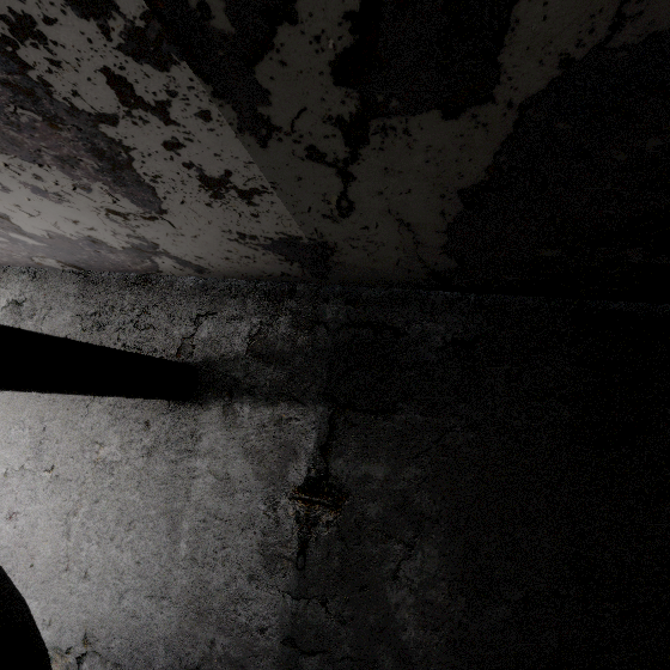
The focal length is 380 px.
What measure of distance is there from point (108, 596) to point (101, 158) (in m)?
5.96

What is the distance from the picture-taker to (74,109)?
2607 millimetres

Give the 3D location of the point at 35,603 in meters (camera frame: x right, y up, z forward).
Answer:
(-4.53, -4.04, 5.89)

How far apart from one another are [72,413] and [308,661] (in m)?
5.13

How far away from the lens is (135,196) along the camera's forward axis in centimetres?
379

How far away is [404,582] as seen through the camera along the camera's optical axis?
4.80 m

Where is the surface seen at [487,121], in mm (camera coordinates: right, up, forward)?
(897, 1260, 2219)

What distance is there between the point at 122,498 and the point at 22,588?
211cm

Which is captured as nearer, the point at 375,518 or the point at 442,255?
the point at 442,255

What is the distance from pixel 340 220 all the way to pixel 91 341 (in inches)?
209

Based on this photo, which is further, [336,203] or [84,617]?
[84,617]

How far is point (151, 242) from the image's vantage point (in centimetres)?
503

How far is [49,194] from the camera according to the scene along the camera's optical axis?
400 cm

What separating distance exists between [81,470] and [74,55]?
6056 millimetres

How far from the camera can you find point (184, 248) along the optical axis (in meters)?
5.08

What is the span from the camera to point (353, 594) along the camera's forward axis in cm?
491

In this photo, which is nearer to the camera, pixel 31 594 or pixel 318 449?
pixel 318 449

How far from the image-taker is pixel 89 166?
3340mm

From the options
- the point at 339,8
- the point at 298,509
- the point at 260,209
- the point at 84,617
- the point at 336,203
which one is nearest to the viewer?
the point at 339,8

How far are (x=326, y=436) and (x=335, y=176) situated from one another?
3.58 m

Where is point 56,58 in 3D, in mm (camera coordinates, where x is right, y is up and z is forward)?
(-1616, 1613, 2182)

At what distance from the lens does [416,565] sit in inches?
189

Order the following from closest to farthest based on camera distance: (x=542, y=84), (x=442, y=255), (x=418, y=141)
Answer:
(x=542, y=84), (x=418, y=141), (x=442, y=255)
